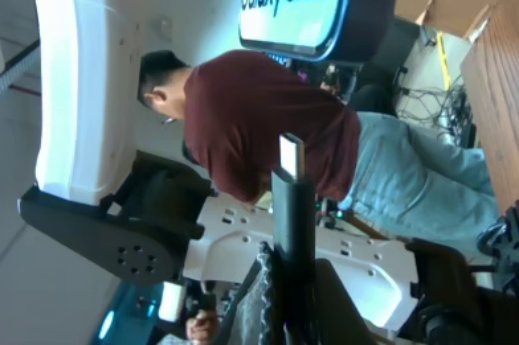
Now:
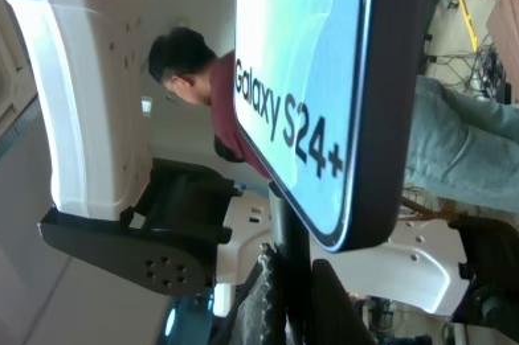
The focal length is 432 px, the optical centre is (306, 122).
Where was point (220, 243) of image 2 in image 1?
[192, 239]
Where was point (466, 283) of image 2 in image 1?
[415, 301]
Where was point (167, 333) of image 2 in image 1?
[101, 336]
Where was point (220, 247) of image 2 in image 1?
[192, 243]
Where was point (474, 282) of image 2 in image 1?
[422, 301]
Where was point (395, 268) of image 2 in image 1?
[352, 281]
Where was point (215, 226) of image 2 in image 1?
[189, 222]
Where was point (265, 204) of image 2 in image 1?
[240, 206]
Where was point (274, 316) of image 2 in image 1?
on the gripper
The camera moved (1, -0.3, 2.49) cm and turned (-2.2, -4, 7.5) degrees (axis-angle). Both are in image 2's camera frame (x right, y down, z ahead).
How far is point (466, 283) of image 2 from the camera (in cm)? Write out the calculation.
Match in image 1: (415, 301)
Lens distortion: small
Corrected for the turn = (415, 301) rotated by (2.2, 4, -7.5) degrees = (468, 268)
Shift in y = 268 - 283 = -15 px
Pixels from centre = 268 - 122 = 146 px
Depth = (focal length × move down - pixels from centre × move ahead) / shift = (432 × (-0.3) - 146 × 2.49) / (-15) = (-129.6 - 363.54) / (-15) = -493.14 / (-15) = 32.9 cm
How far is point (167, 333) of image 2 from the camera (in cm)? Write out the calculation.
Match in image 1: (101, 336)
Lens distortion: small
Corrected for the turn = (101, 336) rotated by (2.2, 4, -7.5) degrees = (167, 332)
Shift in y = 332 - 333 = -1 px, too small to triangulate
Depth ≈ 411.5 cm
